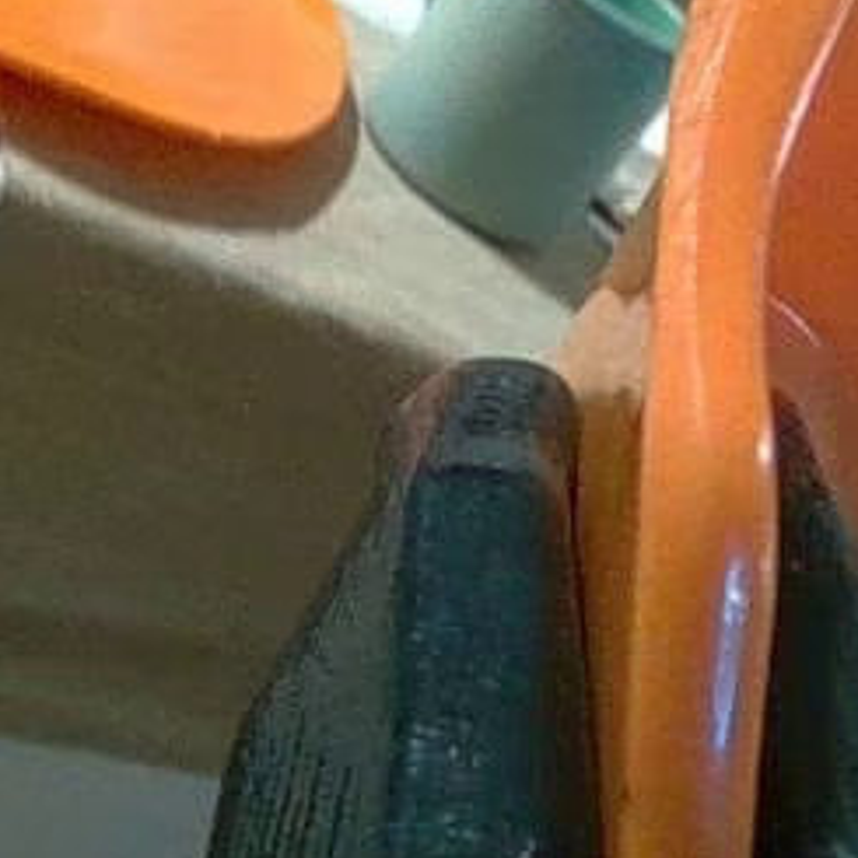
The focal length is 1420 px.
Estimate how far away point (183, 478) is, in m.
0.371
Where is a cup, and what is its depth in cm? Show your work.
Pixel: (527, 82)
Edges: (425, 15), (628, 146)
Span in the image = sqrt((628 - 425)**2 + (146 - 15)**2) = 242 px
Actual span ~ 7.6 cm
Distance = focal length * actual span / span in the image = 1420 * 7.6 / 242 = 44.6 cm
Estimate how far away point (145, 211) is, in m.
0.332
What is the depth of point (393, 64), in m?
0.459
